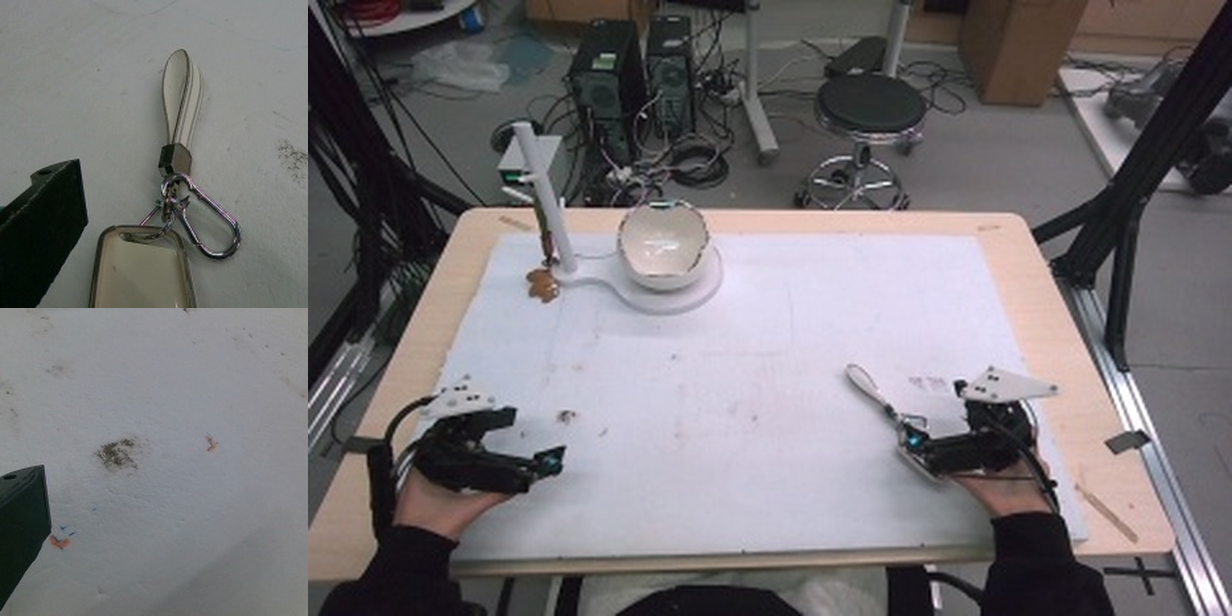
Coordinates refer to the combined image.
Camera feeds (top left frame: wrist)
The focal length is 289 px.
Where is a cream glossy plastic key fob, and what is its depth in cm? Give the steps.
Location: (144, 274)
Endpoints: (94, 271), (189, 271)
Size in the image = 189 - 94 = 95 px
Physical size ≈ 3.8 cm
Depth = focal length * physical size / size in the image = 289 * 3.8 / 95 = 11.6 cm
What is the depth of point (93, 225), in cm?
13.6
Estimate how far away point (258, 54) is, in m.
0.219
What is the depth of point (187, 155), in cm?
15.0
